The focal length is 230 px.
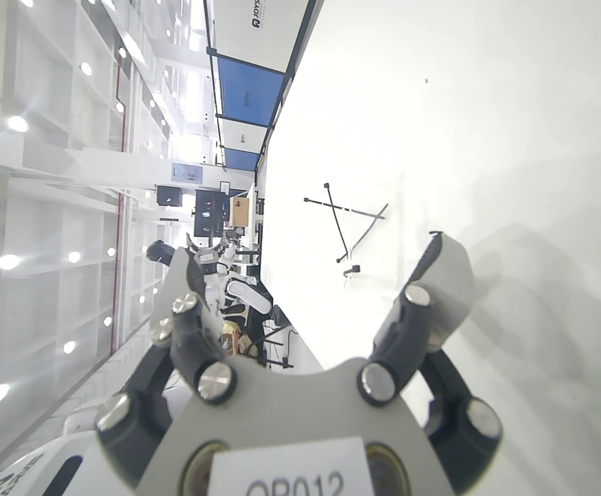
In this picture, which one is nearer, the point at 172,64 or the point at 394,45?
the point at 394,45

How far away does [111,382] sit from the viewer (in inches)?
206.22

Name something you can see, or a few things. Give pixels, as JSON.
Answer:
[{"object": "zip ties", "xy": [333, 209]}]

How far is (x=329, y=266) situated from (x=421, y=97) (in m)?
0.201

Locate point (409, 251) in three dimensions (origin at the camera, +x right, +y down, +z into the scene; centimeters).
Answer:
(7.9, 1.0, 15.8)

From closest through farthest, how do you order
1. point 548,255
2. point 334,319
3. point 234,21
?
point 548,255
point 334,319
point 234,21

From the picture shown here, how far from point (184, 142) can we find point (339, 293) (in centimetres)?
774.1

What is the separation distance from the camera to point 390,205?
0.594 feet

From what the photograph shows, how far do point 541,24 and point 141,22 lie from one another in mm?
8348

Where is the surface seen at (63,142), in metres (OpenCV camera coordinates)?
(-5.130, -2.051, 4.413)

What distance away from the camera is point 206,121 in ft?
20.586

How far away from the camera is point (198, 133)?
6.374m

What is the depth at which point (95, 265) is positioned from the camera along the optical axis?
207.90 inches

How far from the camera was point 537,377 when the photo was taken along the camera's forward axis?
0.295 ft

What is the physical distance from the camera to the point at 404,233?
0.537 feet

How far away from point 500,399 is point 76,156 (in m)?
6.695

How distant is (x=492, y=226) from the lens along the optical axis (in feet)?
0.352

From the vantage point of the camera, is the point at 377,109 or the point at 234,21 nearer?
the point at 377,109
